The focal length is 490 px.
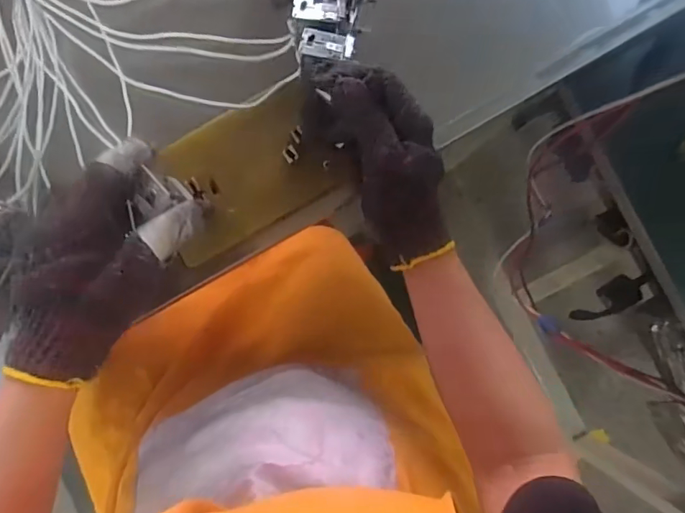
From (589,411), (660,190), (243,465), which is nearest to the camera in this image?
(243,465)

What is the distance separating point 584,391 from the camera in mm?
1318

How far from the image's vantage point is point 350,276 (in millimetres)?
597

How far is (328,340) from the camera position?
21.59 inches

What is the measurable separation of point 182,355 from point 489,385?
36.1 cm

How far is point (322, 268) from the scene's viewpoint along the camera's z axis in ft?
2.037

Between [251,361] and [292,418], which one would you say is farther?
[251,361]

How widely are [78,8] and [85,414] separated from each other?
406mm

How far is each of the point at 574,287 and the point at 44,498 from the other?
4.064ft

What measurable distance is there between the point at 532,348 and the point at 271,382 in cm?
83.4

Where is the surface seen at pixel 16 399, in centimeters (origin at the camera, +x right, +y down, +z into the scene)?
(-20.1, 8.8, 29.3)

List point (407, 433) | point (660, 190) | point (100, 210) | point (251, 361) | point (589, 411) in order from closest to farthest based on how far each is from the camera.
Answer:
point (100, 210) → point (407, 433) → point (251, 361) → point (660, 190) → point (589, 411)

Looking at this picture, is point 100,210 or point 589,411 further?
point 589,411

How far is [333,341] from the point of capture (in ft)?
1.791

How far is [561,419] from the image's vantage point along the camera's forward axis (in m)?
1.126

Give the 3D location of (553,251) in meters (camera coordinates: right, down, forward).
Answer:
(0.499, -0.013, 1.167)

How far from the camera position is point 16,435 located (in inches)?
11.55

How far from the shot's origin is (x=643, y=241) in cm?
48.2

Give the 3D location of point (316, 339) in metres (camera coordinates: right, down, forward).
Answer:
(-0.030, 0.095, 0.554)

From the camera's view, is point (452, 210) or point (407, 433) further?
point (452, 210)

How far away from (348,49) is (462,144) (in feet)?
2.378

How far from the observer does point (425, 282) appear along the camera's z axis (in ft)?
1.218

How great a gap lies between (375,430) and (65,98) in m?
0.374
